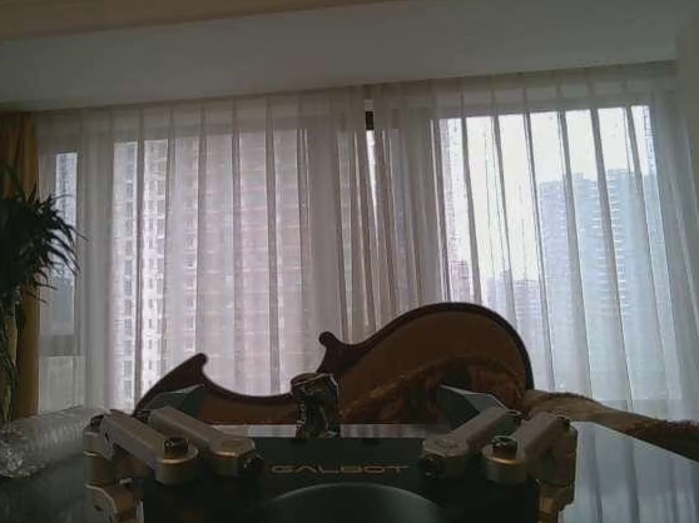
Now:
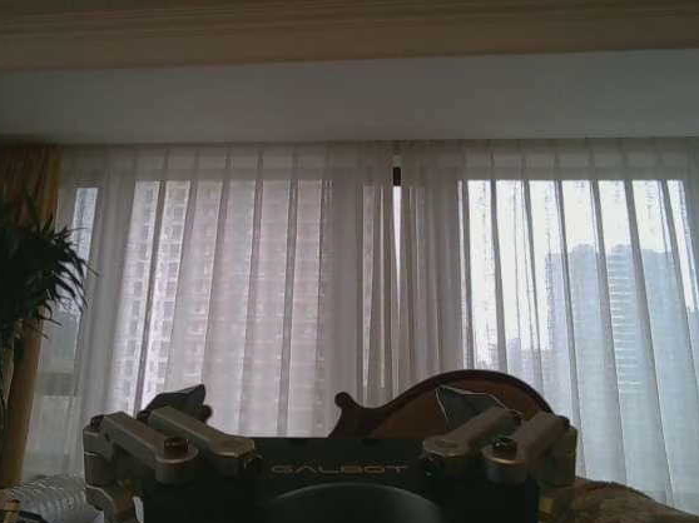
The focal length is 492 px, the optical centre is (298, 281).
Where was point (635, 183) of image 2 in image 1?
[601, 111]
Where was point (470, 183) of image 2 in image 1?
[441, 122]
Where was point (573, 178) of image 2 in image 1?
[541, 111]
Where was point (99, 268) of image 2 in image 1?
[87, 232]
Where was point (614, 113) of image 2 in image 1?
[576, 44]
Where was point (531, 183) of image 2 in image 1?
[501, 118]
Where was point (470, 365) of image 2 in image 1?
[447, 298]
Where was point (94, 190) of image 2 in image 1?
[73, 155]
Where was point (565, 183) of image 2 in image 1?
[533, 116]
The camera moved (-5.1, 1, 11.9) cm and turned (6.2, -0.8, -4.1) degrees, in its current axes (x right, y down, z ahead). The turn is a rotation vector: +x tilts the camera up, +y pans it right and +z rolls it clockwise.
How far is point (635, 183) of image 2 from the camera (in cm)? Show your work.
Same point in image 1: (601, 111)
Lens distortion: small
With the camera's turn undone = (601, 111) rotated by (-6.2, 0.8, 4.1) degrees = (611, 189)
Parallax in x = 611 - 635 = -24 px
Pixels from centre = 611 - 298 = 313 px
Depth = (focal length × move right - pixels from centre × move ahead) / parallax = (492 × (-5.1) - 313 × 11.9) / (-24) = (-2509.2 - 3724.7) / (-24) = -6233.9 / (-24) = 259.7 cm
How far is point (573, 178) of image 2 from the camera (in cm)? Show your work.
Same point in image 1: (541, 111)
Lens distortion: small
With the camera's turn undone = (541, 111) rotated by (-6.2, 0.8, 4.1) degrees = (552, 185)
Parallax in x = 552 - 573 = -21 px
Pixels from centre = 552 - 298 = 254 px
Depth = (focal length × move right - pixels from centre × move ahead) / parallax = (492 × (-5.1) - 254 × 11.9) / (-21) = (-2509.2 - 3022.6) / (-21) = -5531.8 / (-21) = 263.4 cm
